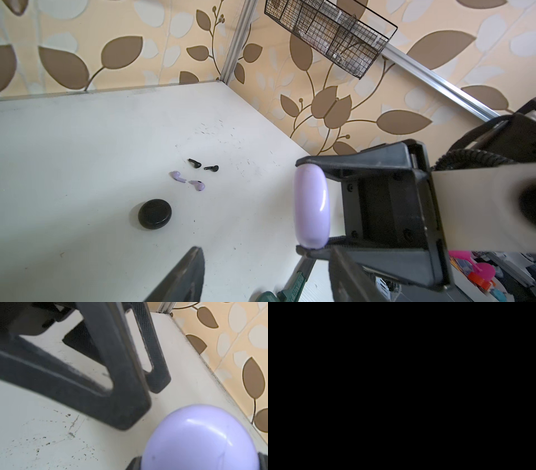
The camera's distance to point (72, 443) comes out to 37.9 cm.
Along the camera's viewing axis, point (210, 457) is 8.4 cm out.
The distance from the camera to the lavender charging case at (200, 469) is 8.5 cm.
In this image, point (253, 391) is behind point (114, 302) by roughly 49.4 cm.
Measured in 3D, the distance from the lavender charging case at (200, 469) to point (253, 391) is 59.3 cm.
The distance from the camera to point (228, 375) is 64.4 cm.
